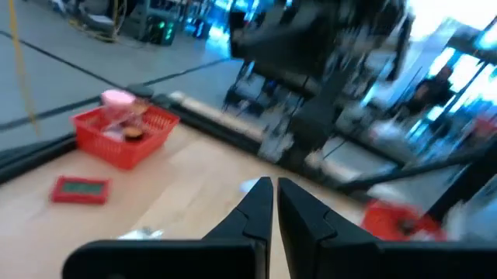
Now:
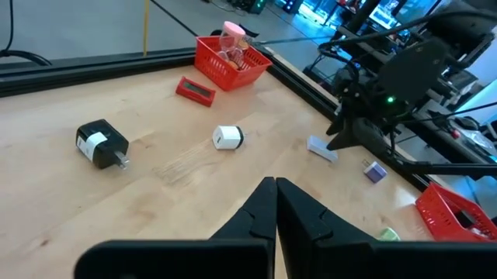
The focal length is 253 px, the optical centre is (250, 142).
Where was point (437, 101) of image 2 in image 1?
[348, 106]
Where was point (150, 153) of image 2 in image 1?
out of view
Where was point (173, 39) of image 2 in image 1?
[78, 90]
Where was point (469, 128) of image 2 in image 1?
[383, 117]
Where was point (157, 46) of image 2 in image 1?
[59, 102]
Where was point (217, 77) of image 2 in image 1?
[112, 157]
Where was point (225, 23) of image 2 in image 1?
[107, 94]
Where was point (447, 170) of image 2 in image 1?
[379, 181]
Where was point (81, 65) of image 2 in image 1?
out of view
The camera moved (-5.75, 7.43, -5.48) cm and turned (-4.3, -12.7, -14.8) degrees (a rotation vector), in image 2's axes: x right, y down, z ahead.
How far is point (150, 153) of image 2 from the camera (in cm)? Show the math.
Same point in image 1: out of view, so can't triangulate
Estimated depth ~ 30.1 cm
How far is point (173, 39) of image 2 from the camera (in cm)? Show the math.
Same point in image 1: (78, 90)
Lens distortion: small
With the camera's turn undone = (78, 90) rotated by (4.3, 12.7, 14.8) degrees = (166, 45)
Disparity in x = 166 - 173 = -7 px, too small to triangulate
Estimated depth ~ 238.3 cm
